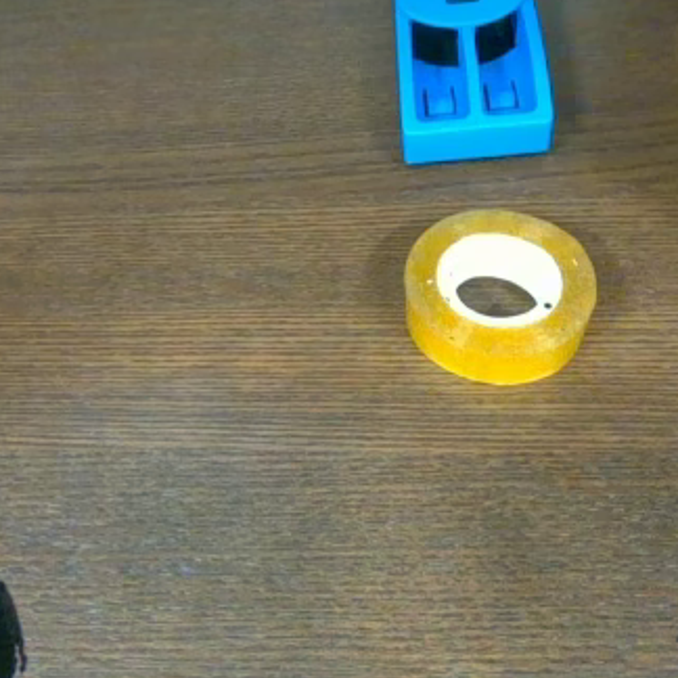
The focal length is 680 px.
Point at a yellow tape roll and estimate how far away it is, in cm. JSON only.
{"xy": [505, 245], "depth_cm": 21.2}
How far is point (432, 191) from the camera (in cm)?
24.7
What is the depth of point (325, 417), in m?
0.208
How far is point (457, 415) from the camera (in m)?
0.204
